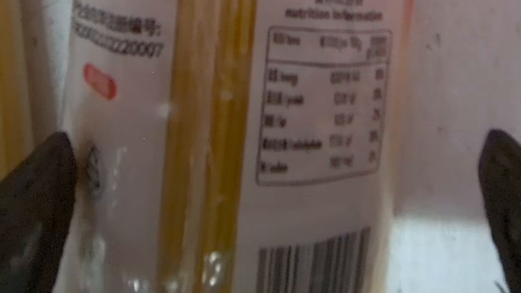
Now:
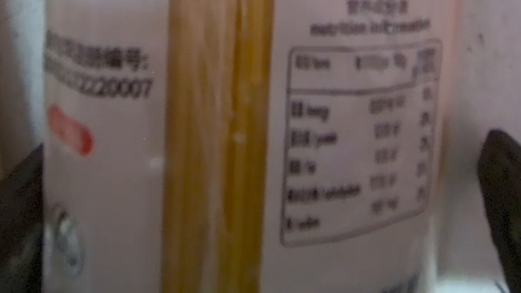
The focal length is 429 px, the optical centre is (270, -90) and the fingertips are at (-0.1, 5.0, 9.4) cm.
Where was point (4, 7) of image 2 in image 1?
out of view
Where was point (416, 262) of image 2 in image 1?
[371, 215]
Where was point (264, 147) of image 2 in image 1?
[246, 103]
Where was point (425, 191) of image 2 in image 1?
[377, 154]
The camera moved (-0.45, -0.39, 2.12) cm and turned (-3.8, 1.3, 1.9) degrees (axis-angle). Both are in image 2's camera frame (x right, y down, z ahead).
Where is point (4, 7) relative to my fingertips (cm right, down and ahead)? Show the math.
Match in image 1: out of view, so can't triangulate
Depth by eye ≈ 9.9 cm
Right of the camera = (x - centre x) · depth / focal length = (4 - 270) · 9.9 / 429 = -6.1 cm
Down from the camera = (y - centre y) · depth / focal length = (7 - (-90)) · 9.9 / 429 = 2.2 cm
Offset = (right, down, depth) - fingertips = (-6.1, 2.2, 9.9) - (-0.1, 5.0, 9.4) = (-6.0, -2.8, 0.5) cm
Between the fingers? no
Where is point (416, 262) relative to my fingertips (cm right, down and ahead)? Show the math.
Match in image 1: (371, 215)
Lens distortion: small
Without the rotation = (371, 215) rotated by (3.8, -1.3, -1.9) degrees = (366, 170)
Shift in y = 170 - 262 = -92 px
Pixels from centre = 170 - (-90) = 260 px
Depth = (focal length · move down - pixels from centre · move ahead) / shift = (429 · (-0.39) - 260 · 2.12) / (-92) = (-167.31 - 551.2) / (-92) = -718.51 / (-92) = 7.8 cm
Right of the camera ≈ 2.7 cm
Down from the camera ≈ 6.0 cm
Offset = (right, down, depth) - fingertips = (2.7, 6.0, 7.8) - (-0.1, 5.0, 9.4) = (2.8, 1.0, -1.6) cm
Between the fingers? maybe
